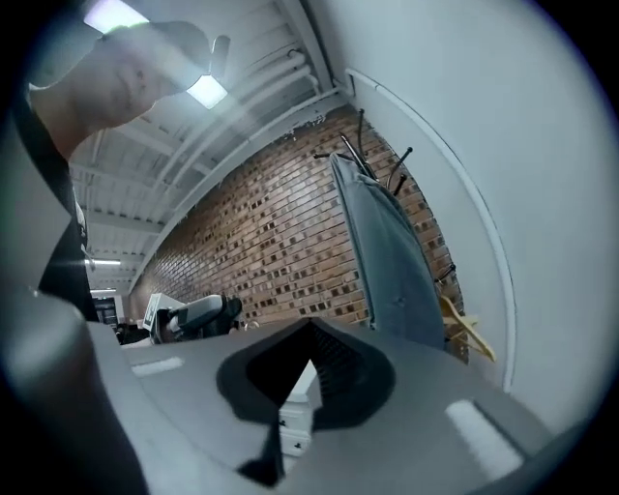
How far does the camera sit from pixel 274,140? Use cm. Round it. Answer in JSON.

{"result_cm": 119}

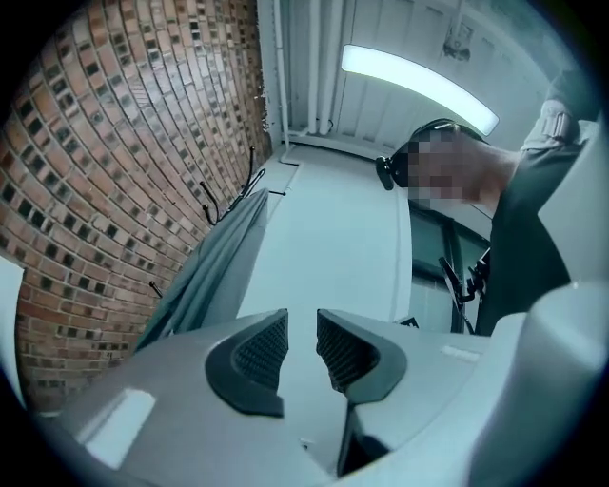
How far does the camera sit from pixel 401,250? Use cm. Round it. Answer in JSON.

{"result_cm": 89}

